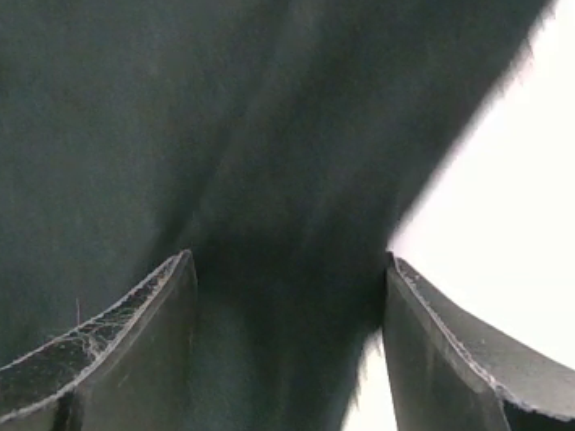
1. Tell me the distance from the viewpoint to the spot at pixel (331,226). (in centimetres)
15.0 centimetres
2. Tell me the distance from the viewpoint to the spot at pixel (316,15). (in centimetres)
13.8 centimetres
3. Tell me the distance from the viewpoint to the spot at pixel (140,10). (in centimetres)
15.1 centimetres
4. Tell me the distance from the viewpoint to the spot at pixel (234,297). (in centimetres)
16.1 centimetres
